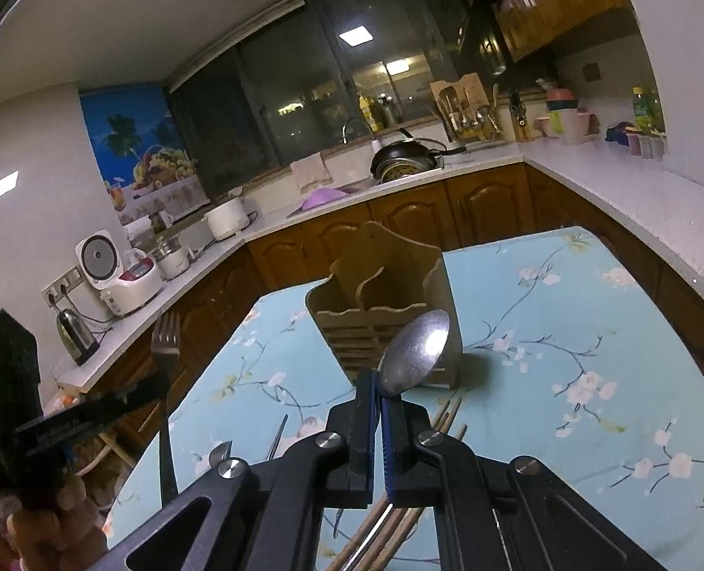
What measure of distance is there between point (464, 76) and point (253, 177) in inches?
63.17

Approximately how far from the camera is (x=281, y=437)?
354 millimetres

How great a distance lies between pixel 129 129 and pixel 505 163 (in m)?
2.32

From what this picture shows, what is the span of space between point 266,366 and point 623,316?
544 millimetres

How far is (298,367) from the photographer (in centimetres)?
47.7

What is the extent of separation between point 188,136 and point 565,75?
2.69 m

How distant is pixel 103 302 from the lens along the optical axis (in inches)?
47.24

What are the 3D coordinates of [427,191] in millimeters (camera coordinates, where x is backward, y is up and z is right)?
(-1259, 396, 313)

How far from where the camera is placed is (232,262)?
1.52 meters

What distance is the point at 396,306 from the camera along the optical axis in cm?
36.2

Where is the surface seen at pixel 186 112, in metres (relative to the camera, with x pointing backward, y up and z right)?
(-2.024, 1.411, -1.367)

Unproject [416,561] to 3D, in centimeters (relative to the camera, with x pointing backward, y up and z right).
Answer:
(-17.1, -21.6, 4.6)

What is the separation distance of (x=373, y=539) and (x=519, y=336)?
28.4 cm

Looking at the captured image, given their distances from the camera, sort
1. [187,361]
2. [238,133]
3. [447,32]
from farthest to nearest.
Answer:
[238,133] > [447,32] > [187,361]

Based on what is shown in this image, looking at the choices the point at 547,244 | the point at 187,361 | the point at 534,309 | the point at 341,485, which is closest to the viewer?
the point at 341,485

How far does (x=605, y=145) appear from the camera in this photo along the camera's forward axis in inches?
32.81

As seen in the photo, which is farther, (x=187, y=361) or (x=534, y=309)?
(x=187, y=361)

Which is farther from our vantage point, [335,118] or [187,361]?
[335,118]

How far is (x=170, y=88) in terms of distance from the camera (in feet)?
6.23

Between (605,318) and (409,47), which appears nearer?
(605,318)

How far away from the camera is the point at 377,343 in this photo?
1.100 feet

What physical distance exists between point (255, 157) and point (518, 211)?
1807 mm

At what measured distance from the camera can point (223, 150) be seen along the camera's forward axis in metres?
2.13
